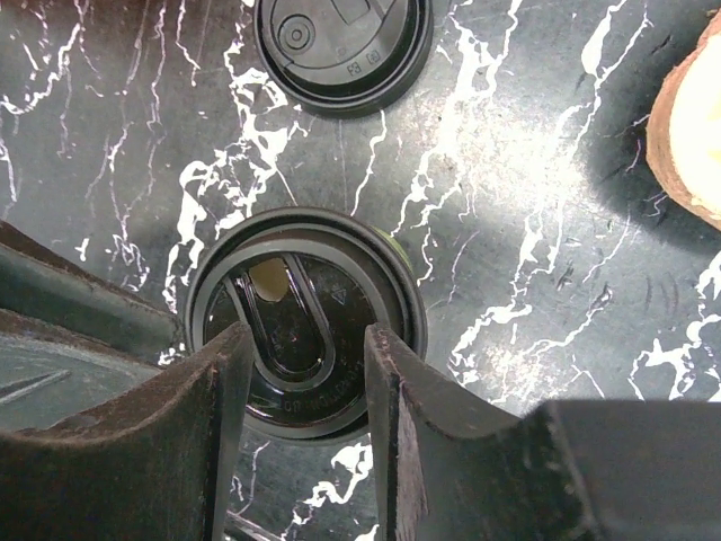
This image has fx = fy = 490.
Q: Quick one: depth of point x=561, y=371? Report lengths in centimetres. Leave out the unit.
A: 27.0
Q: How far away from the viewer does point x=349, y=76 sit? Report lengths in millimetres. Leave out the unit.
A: 229
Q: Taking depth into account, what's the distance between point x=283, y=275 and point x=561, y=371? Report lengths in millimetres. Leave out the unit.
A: 182
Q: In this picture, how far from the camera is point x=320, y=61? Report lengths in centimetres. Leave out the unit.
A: 23.1
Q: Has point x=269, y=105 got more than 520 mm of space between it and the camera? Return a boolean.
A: False
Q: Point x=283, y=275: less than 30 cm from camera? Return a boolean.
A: True
